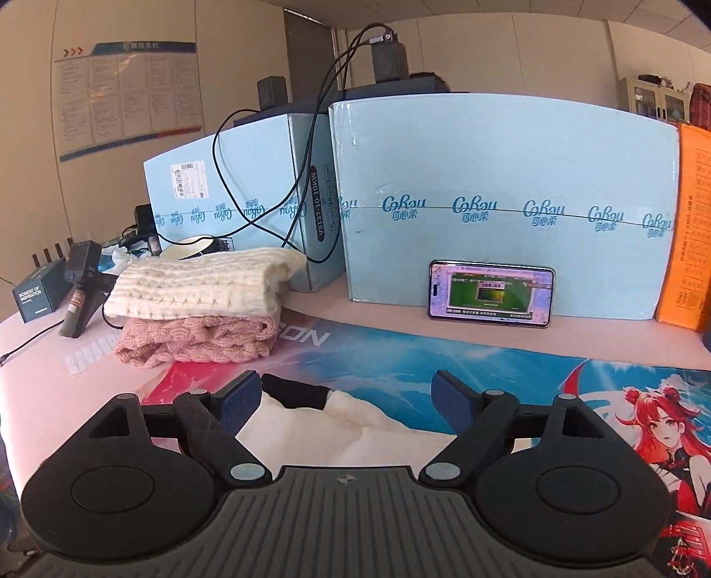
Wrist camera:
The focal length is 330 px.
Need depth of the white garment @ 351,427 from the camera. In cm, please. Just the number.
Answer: 24.5
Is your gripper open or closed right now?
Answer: My gripper is open, with its two fingers spread apart.
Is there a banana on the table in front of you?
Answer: No, there isn't.
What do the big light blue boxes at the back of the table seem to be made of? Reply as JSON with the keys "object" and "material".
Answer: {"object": "light blue boxes", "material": "cardboard"}
